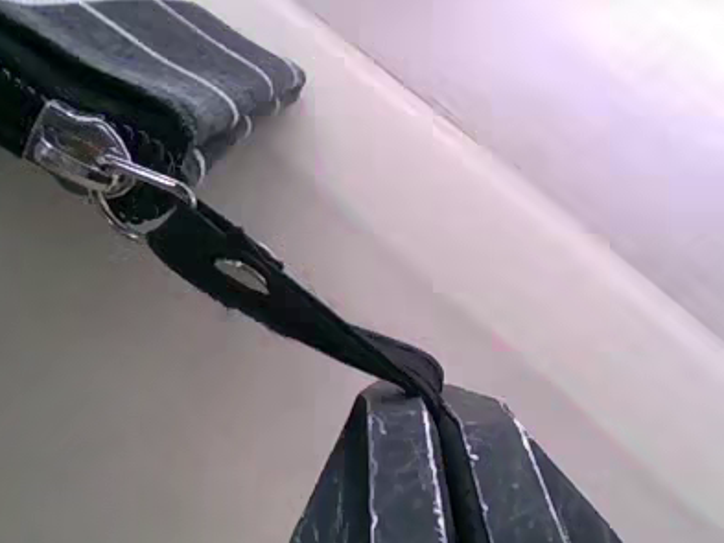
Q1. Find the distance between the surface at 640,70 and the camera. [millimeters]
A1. approximately 264 millimeters

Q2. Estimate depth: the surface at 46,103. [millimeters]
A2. approximately 88 millimeters

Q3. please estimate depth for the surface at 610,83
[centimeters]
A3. approximately 25.2 centimeters

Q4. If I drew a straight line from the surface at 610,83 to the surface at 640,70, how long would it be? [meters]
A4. approximately 0.021 meters

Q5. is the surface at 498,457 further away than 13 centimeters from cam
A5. no

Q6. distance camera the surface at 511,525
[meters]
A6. approximately 0.062 meters

